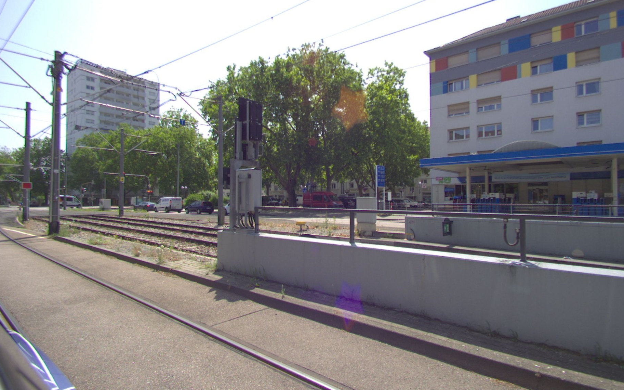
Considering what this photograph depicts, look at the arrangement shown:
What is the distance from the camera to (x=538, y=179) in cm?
2803

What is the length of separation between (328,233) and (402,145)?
1758 inches

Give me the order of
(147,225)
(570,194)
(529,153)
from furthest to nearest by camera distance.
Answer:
(570,194) → (529,153) → (147,225)

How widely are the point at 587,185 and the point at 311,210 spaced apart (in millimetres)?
36880

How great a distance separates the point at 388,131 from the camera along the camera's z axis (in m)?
43.9

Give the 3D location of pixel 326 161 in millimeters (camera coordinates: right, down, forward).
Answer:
(1770, -3961, 41255)

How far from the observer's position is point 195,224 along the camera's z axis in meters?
21.4

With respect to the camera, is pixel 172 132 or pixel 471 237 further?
pixel 172 132

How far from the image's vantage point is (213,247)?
1237 cm

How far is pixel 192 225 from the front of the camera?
21.1m

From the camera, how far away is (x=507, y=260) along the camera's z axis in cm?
955

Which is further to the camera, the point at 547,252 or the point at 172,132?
the point at 172,132

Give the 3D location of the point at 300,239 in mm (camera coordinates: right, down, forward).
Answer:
(-513, 1850, 14429)

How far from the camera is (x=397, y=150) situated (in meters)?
52.1

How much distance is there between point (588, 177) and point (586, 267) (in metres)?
29.8

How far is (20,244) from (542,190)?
1563 inches

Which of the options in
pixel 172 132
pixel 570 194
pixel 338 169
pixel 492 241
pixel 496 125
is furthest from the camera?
pixel 172 132

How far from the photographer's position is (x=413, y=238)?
1216 centimetres

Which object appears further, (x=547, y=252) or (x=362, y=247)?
(x=362, y=247)

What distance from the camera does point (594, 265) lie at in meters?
8.36

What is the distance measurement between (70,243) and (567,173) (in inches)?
1527

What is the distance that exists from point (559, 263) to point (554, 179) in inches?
899

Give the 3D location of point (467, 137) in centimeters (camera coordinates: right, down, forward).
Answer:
(1748, -633, 3829)
